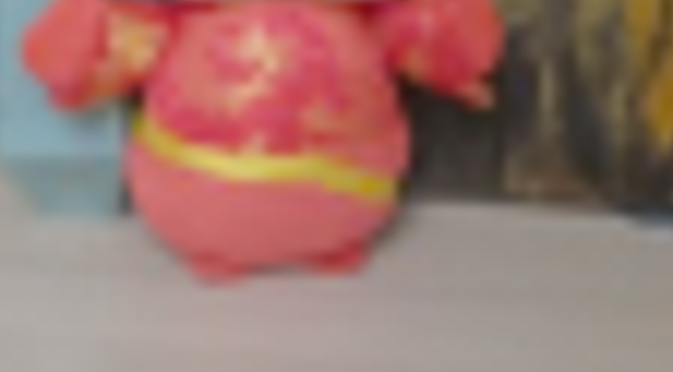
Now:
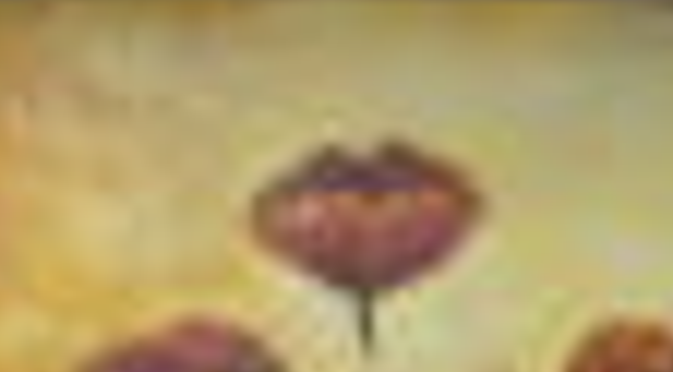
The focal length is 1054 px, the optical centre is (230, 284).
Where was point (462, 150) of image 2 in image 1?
out of view
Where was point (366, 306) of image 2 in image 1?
out of view
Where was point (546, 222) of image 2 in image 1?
out of view
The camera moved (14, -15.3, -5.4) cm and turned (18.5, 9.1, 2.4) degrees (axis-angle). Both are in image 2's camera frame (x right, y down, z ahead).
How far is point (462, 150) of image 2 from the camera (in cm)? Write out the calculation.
Match in image 1: out of view, so can't triangulate
Estimated depth ≈ 48.3 cm
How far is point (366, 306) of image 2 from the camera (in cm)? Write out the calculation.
Match in image 1: out of view, so can't triangulate
Estimated depth ≈ 49.0 cm
